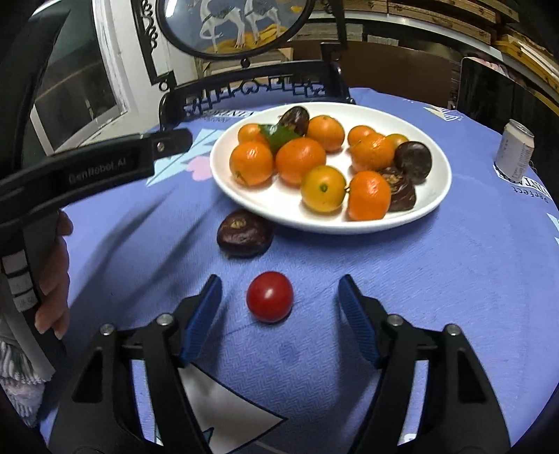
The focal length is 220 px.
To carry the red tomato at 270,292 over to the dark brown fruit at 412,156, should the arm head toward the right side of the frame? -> yes
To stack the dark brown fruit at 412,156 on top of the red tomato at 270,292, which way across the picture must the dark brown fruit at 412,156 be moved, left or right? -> left
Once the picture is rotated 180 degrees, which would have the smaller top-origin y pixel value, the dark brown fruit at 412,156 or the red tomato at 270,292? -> the red tomato
